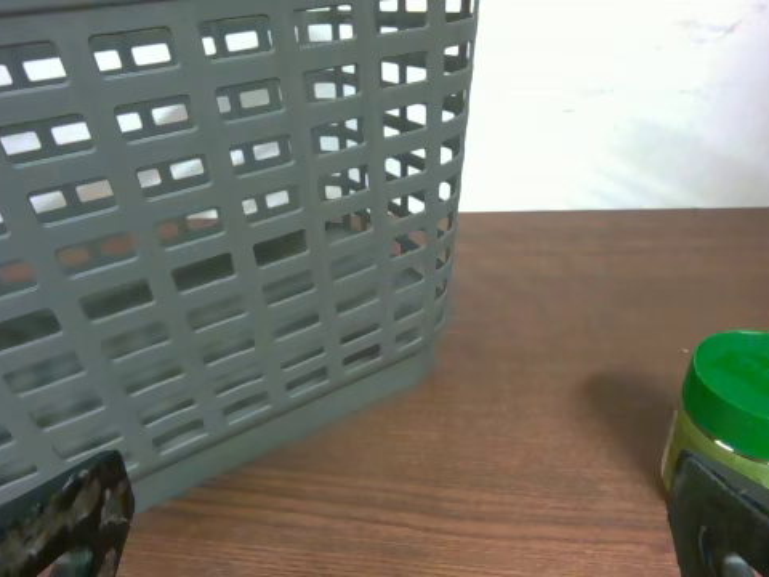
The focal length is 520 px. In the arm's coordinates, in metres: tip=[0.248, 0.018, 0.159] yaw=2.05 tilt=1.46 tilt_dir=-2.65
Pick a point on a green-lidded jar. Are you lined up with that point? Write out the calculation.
Green-lidded jar: pixel (761, 420)
Where the gripper would land, going straight down: below the image
Offset right in the image ≈ 0.143 m
Offset up in the image ≈ 0.093 m
Image right, in the arm's axes = (cos(yaw), sin(yaw)) = (cos(2.05), sin(2.05)) = (-0.461, 0.887)
Image up, in the arm's axes = (-sin(yaw), cos(yaw)) = (-0.887, -0.461)
Move = offset right * image right + offset up * image up = 0.143 * (-0.461, 0.887) + 0.093 * (-0.887, -0.461) = (-0.148, 0.084) m
Goal = tip + move = (0.248, 0.018) + (-0.148, 0.084) = (0.100, 0.102) m
Length of the move = sqrt((-0.148)^2 + 0.084^2) = 0.170 m
Lined up (within 0.02 m)? 0.170 >= 0.02, so no
